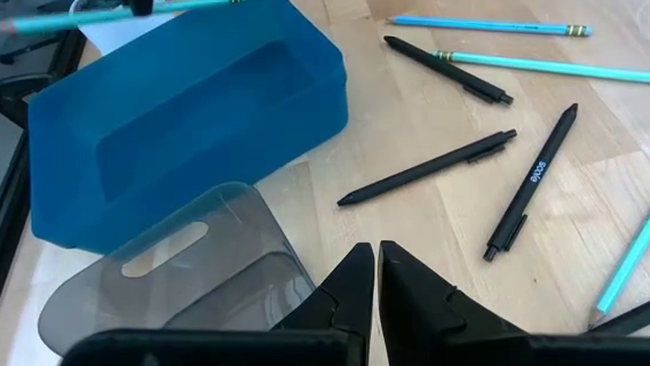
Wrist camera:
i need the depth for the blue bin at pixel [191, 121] 38.6 cm.
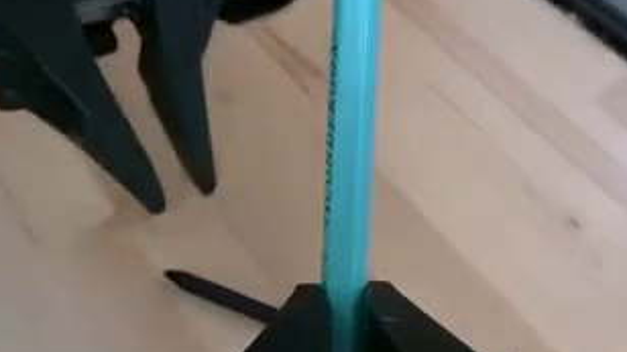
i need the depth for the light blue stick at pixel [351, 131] 10.4 cm.
